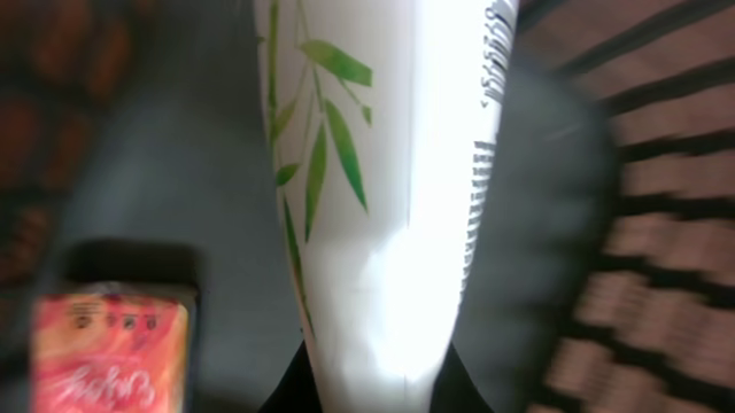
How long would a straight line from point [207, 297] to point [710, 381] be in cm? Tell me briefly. Around 20.6 centimeters.
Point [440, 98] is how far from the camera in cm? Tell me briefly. Looks like 6.0 centimeters.
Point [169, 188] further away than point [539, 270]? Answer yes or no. No.
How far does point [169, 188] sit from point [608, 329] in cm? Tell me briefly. About 21.5 centimeters, straight-line.
